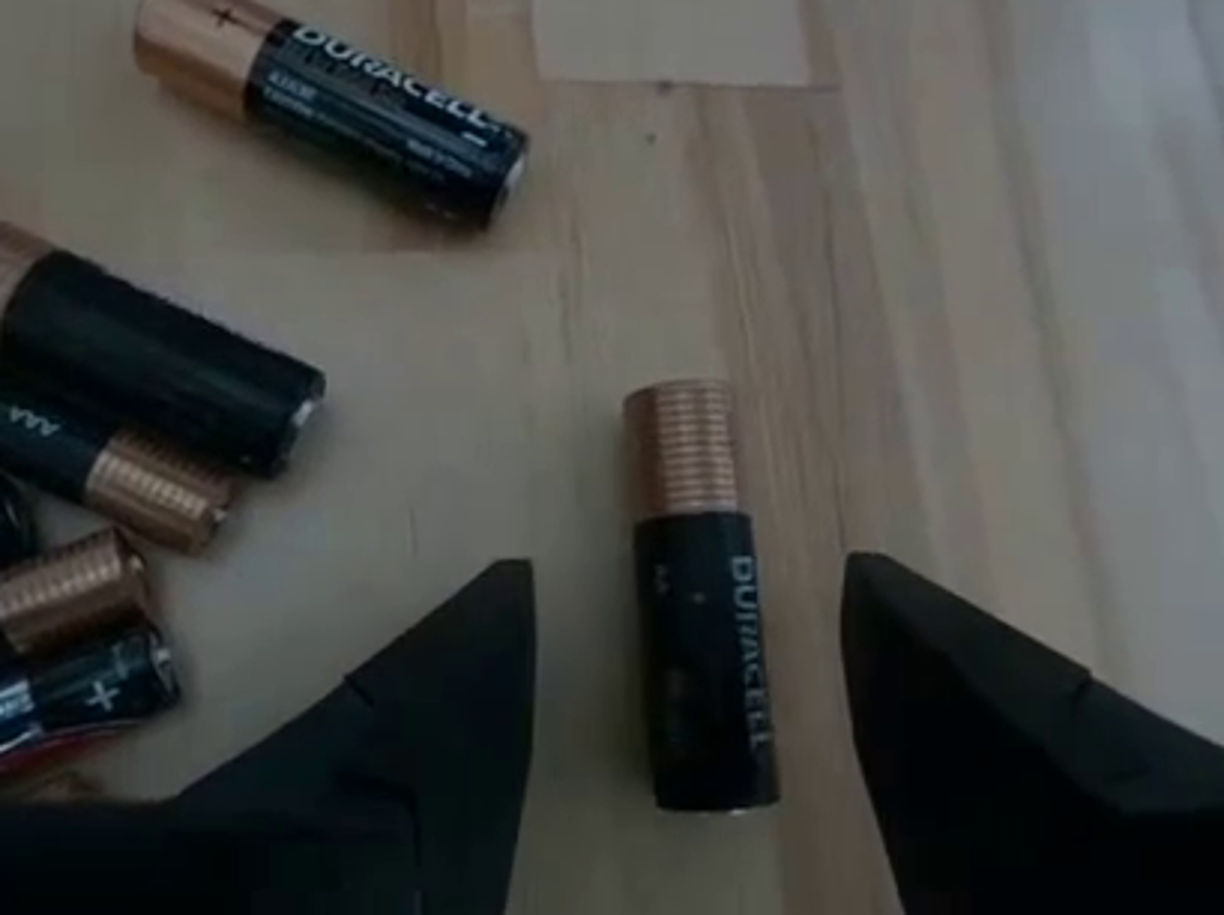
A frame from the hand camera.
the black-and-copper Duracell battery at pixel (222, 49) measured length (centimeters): 4.9
